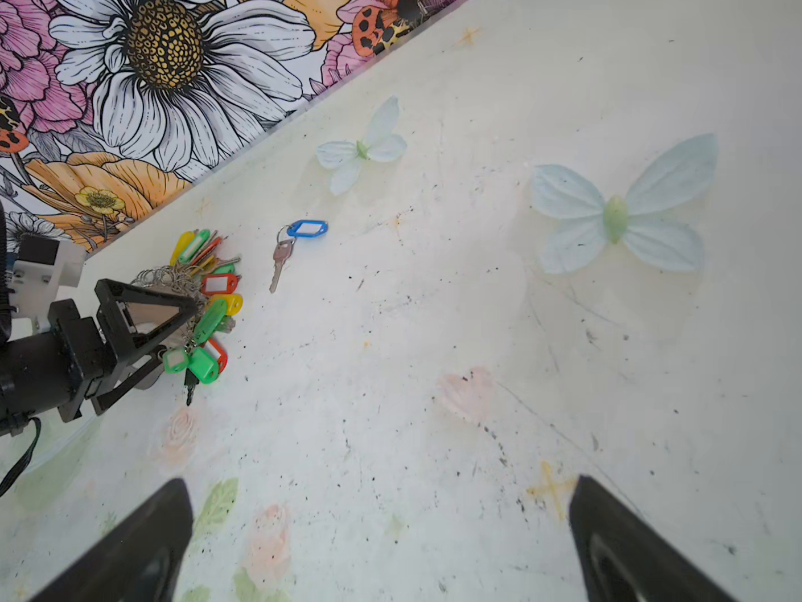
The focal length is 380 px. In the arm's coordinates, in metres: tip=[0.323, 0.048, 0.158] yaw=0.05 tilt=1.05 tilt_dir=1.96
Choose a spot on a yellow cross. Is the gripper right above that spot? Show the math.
Yellow cross: at (562, 489)
Spot straight below the gripper: (514, 496)
Offset right in the picture ≈ 0.041 m
Offset up in the picture ≈ 0.002 m
Picture right, in the arm's axes = (cos(yaw), sin(yaw)) = (cos(0.05), sin(0.05)) = (0.999, 0.050)
Picture up, in the arm's axes = (-sin(yaw), cos(yaw)) = (-0.050, 0.999)
Move = offset right × picture right + offset up × picture up = 0.041 × (0.999, 0.050) + 0.002 × (-0.050, 0.999) = (0.041, 0.004) m
New position = tip + move = (0.323, 0.048) + (0.041, 0.004) = (0.364, 0.052) m
Length of the move = √(0.041² + 0.004²) = 0.041 m
Lined up (within 0.02 m)? 0.041 ≥ 0.02, so no
